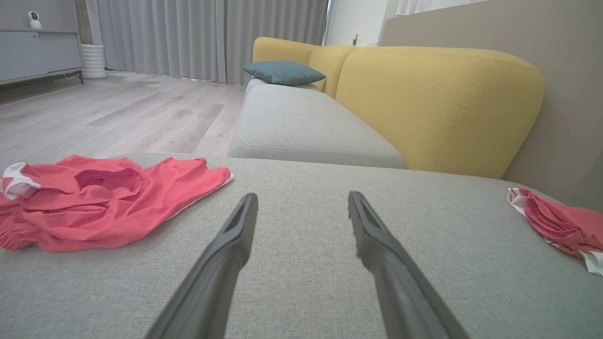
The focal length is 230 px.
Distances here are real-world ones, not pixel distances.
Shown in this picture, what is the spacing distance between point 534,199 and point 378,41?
1745mm

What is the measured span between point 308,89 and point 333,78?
0.772ft

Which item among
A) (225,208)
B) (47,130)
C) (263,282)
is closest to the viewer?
(263,282)

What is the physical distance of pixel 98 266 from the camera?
0.216 metres

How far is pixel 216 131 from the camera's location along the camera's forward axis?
1.626 m

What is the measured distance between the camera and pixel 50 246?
0.720 feet

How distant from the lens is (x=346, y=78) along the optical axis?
144.1cm

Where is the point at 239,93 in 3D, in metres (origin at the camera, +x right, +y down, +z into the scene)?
(-0.790, -1.097, 2.907)

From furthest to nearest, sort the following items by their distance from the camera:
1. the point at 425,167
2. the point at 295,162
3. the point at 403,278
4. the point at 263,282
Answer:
the point at 425,167
the point at 295,162
the point at 263,282
the point at 403,278

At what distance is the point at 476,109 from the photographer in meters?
0.615

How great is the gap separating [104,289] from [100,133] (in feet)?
5.154

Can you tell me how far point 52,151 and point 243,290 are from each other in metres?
1.471

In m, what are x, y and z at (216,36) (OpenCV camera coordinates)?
(-1.181, -2.004, 3.146)

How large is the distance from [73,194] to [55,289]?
0.113 meters

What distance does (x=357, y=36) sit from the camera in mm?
2115

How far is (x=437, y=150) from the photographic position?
69.1cm

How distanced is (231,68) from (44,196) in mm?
3656

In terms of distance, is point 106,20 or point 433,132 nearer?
point 433,132

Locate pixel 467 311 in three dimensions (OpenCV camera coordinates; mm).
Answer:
(169, 135, 228)

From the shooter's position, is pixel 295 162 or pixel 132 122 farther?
pixel 132 122

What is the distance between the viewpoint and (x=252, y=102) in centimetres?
102.2

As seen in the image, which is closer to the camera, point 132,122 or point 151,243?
point 151,243

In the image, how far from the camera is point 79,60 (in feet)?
7.145
